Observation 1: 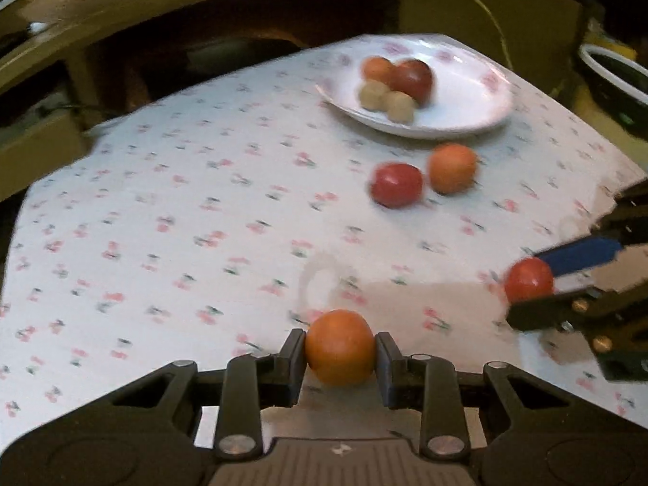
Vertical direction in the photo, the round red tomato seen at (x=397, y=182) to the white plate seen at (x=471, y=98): up.
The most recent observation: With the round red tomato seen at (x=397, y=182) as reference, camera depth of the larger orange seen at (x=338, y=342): closer.
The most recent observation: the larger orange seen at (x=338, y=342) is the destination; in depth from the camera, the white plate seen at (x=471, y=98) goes closer
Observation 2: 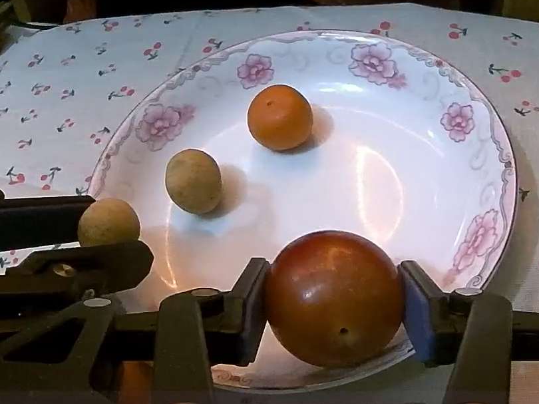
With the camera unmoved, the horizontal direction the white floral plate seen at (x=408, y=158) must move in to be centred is left.
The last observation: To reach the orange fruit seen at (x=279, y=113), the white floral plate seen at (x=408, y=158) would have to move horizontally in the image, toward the left.
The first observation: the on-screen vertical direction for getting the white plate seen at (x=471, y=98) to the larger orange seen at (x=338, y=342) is down
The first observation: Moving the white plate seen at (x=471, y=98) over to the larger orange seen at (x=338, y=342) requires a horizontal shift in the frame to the left.
